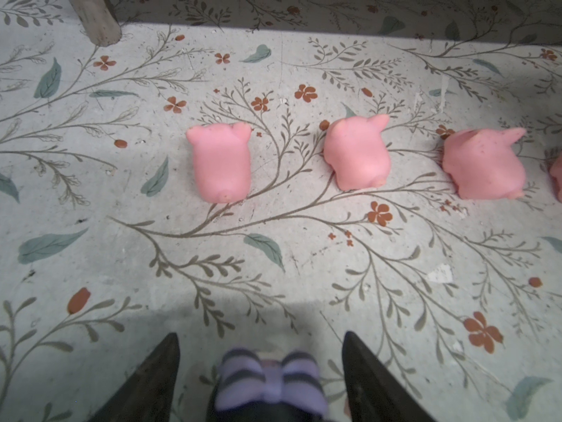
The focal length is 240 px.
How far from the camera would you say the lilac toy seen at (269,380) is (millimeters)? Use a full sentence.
From the lens, the lilac toy seen at (269,380) is about 65 millimeters away.
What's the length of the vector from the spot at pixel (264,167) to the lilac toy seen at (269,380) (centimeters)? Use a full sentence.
In the real scene, the spot at pixel (264,167) and the lilac toy seen at (269,380) are separated by 10.8 centimeters, point to point.
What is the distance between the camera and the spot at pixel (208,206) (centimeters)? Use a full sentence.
The z-distance from the camera to the spot at pixel (208,206) is 13.1 centimeters.
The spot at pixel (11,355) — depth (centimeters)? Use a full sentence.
Looking through the camera, the spot at pixel (11,355) is about 9.1 centimeters away.
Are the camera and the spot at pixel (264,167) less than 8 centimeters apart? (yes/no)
No
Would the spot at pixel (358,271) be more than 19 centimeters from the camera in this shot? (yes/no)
No
